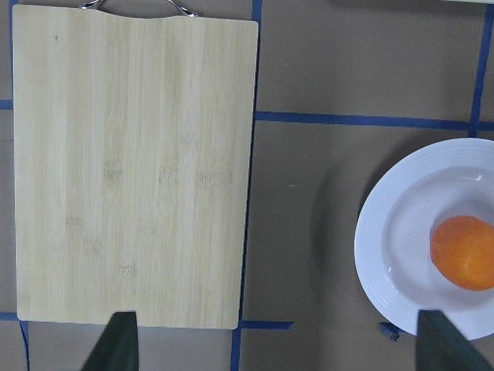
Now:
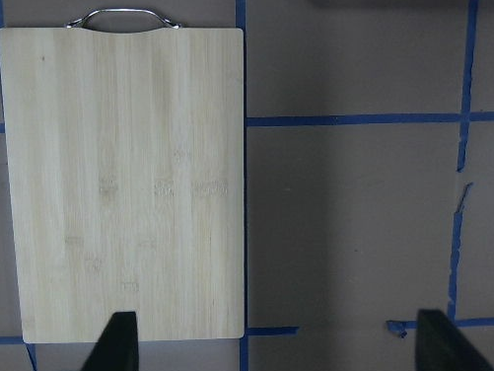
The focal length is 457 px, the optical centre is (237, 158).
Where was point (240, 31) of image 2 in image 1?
[255, 23]
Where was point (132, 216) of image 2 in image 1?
[135, 201]
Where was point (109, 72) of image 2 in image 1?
[122, 56]
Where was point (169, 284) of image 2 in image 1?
[166, 271]
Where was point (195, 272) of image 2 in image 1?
[194, 262]
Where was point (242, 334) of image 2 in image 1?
[235, 326]
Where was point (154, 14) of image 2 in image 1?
[170, 1]
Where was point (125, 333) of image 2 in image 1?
on the gripper
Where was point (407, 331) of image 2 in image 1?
[400, 334]
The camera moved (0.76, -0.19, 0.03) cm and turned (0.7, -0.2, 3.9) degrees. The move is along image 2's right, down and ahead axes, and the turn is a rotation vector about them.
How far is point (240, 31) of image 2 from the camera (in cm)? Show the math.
In image 1: (255, 23)
Lens distortion: small
Corrected for the turn = (255, 23) rotated by (-0.7, 0.2, -3.9) degrees = (248, 28)
Disparity in x = 248 - 240 = 8 px, too small to triangulate
Depth by eye ≈ 45.7 cm
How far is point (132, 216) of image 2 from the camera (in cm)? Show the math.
In image 1: (135, 201)
Lens distortion: small
Corrected for the turn = (135, 201) rotated by (-0.7, 0.2, -3.9) degrees = (140, 213)
Disparity in x = 140 - 132 = 8 px, too small to triangulate
Depth by eye ≈ 48.1 cm
